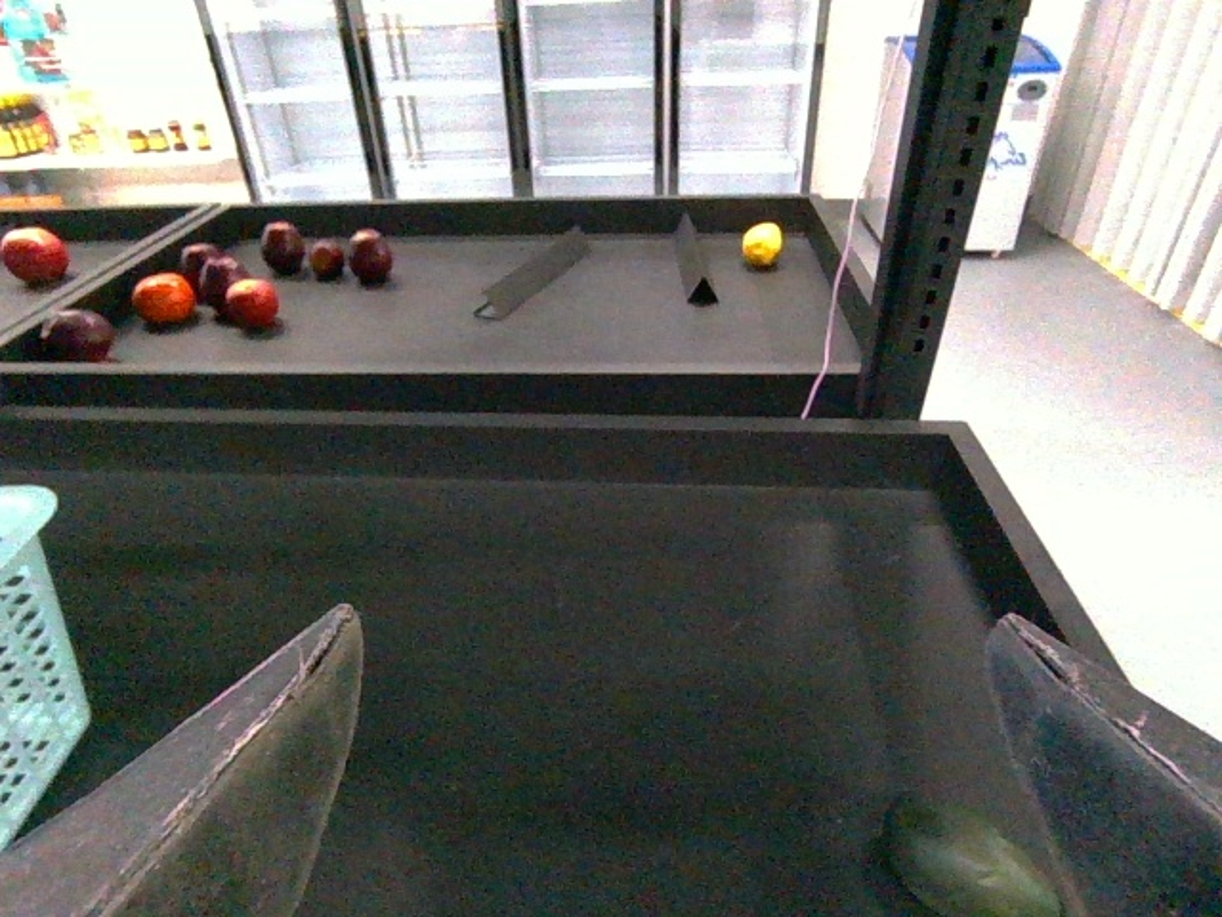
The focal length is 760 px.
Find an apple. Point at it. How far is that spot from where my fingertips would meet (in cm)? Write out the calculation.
Where the fingertips would meet: at (671, 638), depth ≈ 10.0 cm
Apple: at (35, 253), depth ≈ 138.8 cm
Forward = object depth − fingertip depth = 138.8 − 10.0 = 128.8 cm
Right of the fingertips ≈ -107.0 cm
Down from the fingertips ≈ -41.8 cm
Total distance = √(forward² + right² + down²) = √(128.8² + (-107.0)² + (-41.8)²) = 172.6 cm
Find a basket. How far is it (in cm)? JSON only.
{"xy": [44, 707], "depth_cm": 50.2}
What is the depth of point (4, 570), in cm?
42.7
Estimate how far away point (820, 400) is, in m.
0.868
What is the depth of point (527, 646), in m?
0.627
